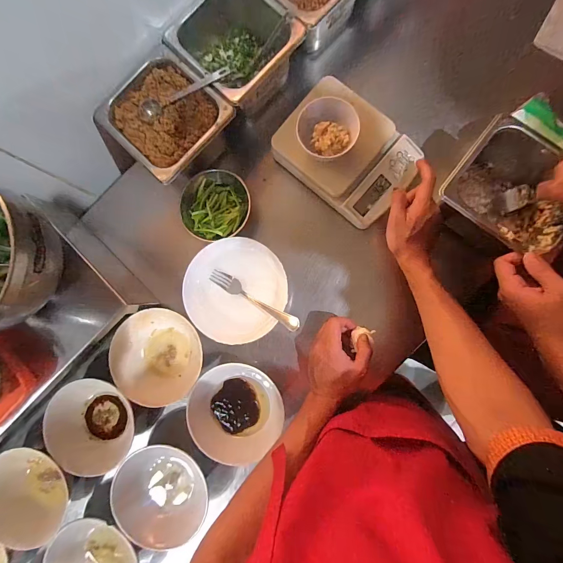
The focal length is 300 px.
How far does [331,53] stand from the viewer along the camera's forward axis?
59.4 centimetres

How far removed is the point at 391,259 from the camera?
0.505 meters

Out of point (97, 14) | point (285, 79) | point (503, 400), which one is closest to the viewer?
point (503, 400)

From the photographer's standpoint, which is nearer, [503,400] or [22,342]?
[503,400]

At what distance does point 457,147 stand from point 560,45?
247 mm

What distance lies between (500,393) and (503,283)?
0.149m

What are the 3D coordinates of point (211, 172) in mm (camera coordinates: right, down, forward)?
(-123, -191, 537)

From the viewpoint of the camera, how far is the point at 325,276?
544 mm

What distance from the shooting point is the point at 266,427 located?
50.6 cm

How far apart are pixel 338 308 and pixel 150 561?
54.5cm

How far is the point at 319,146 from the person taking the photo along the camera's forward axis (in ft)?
1.536

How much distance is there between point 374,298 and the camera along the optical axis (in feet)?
1.692

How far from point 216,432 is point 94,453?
228 millimetres

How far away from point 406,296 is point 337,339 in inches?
5.66

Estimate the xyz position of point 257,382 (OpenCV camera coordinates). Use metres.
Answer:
(-0.042, 0.174, 0.523)

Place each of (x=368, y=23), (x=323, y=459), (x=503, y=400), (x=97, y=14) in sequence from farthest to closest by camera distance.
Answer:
(x=368, y=23), (x=97, y=14), (x=323, y=459), (x=503, y=400)

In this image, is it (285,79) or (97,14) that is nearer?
(97,14)

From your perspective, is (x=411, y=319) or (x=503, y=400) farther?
(x=411, y=319)

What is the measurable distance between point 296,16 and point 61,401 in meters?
0.709

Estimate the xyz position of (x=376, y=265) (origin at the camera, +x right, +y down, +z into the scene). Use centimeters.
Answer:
(15.9, -2.7, 51.3)

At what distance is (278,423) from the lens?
50.8 centimetres

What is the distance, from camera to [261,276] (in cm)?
51.2

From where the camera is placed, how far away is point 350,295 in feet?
1.738
